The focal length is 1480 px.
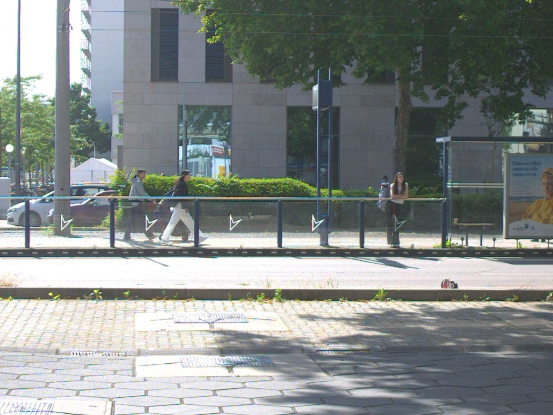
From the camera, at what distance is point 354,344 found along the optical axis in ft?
46.2

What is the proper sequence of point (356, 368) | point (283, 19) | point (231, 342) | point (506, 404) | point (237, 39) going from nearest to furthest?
1. point (506, 404)
2. point (356, 368)
3. point (231, 342)
4. point (283, 19)
5. point (237, 39)

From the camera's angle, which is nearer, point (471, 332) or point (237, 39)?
point (471, 332)

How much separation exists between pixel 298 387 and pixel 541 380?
77.3 inches

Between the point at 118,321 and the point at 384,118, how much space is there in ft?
175

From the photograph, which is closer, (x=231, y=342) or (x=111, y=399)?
(x=111, y=399)

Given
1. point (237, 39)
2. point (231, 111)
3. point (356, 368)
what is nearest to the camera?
point (356, 368)

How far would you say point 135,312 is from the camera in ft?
54.3

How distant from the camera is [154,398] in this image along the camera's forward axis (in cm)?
1072

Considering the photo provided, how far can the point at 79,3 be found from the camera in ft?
123

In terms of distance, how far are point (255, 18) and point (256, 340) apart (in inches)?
1584

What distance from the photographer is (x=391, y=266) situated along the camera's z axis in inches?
1137

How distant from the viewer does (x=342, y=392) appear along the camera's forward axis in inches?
437

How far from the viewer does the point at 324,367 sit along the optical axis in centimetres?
1269

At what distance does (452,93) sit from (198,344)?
148 ft

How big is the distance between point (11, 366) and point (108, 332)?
2.56 metres

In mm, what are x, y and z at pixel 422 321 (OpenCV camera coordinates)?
(1572, 1220, 15926)

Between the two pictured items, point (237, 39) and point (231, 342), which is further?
point (237, 39)

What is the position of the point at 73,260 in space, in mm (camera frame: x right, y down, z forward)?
(-4119, 1061, 29813)

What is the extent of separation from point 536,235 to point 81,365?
2098 centimetres

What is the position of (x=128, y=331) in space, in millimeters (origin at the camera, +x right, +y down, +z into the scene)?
(-1511, 1250, 14978)

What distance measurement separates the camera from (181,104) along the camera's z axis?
6780 centimetres

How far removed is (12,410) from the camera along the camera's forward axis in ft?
31.1
